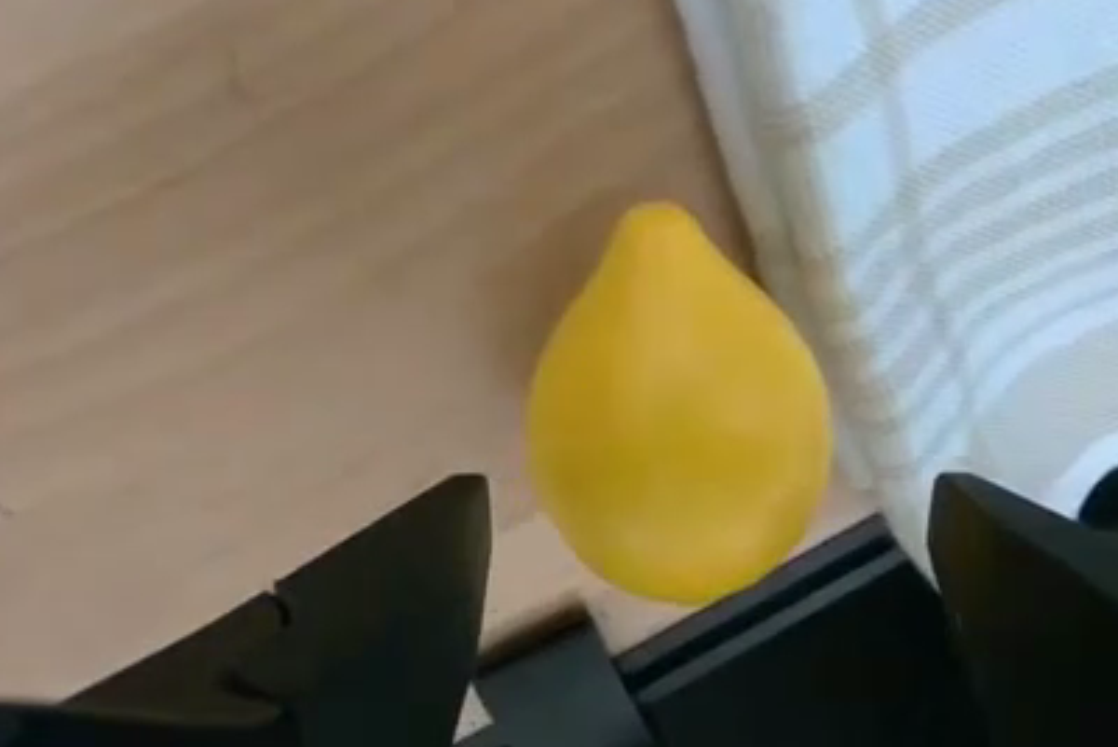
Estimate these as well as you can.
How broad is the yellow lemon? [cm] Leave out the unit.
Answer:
4.1
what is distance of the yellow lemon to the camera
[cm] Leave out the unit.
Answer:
10.9
